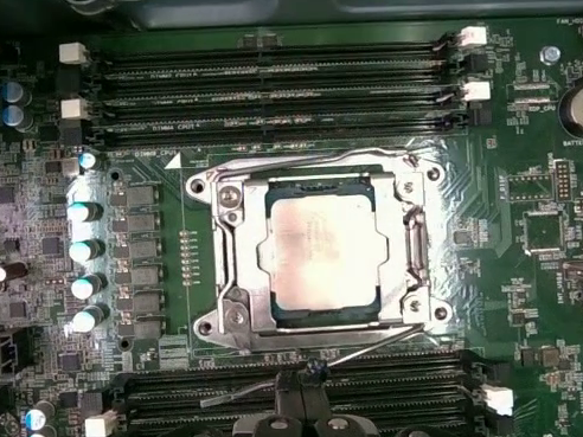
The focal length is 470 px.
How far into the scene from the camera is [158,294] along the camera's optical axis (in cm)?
17.7

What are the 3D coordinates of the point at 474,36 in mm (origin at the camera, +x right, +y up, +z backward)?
(68, 67, -174)

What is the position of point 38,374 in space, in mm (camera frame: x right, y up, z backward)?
(-99, -62, -180)

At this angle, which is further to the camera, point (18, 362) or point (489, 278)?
point (489, 278)

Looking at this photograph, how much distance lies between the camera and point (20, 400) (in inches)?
7.06

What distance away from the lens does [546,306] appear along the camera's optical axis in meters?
0.198

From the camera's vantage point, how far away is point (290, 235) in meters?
0.180

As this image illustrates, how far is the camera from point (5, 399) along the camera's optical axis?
0.576ft

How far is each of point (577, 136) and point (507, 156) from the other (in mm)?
31

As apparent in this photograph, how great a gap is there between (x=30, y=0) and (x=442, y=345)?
0.655 ft

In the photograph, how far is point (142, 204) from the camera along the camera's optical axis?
177 mm

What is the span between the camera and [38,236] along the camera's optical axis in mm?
179

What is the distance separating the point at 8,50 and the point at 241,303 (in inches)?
5.29

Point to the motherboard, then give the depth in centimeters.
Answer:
[555, 274], 19.8 centimeters

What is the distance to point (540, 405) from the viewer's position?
0.198 m

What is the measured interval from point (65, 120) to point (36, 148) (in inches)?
0.92
